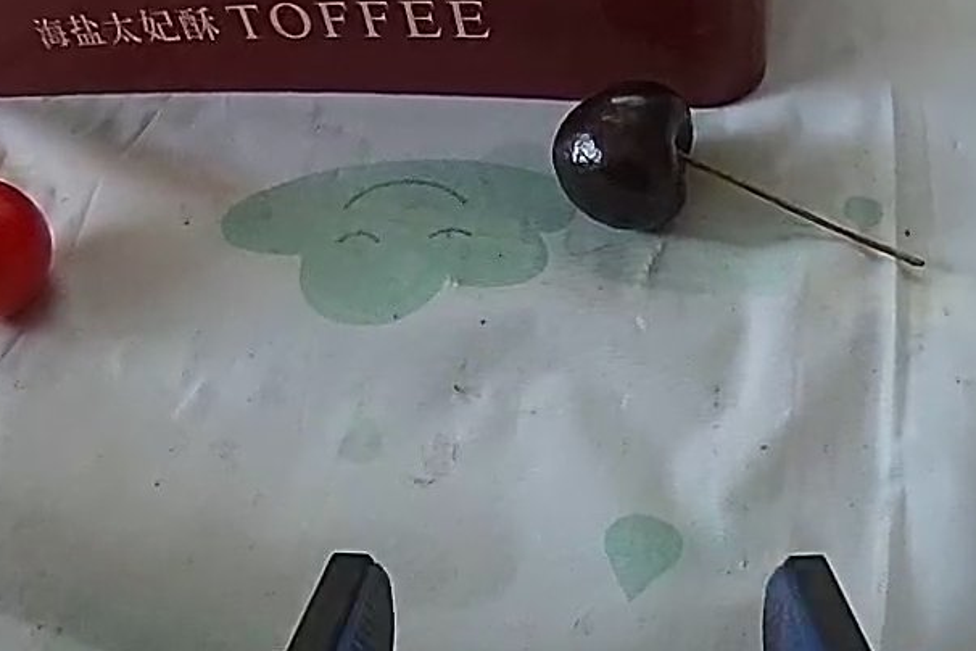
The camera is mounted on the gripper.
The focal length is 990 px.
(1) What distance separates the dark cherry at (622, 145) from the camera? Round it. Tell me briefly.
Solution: Around 17 cm.
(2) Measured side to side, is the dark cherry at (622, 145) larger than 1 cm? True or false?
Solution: true
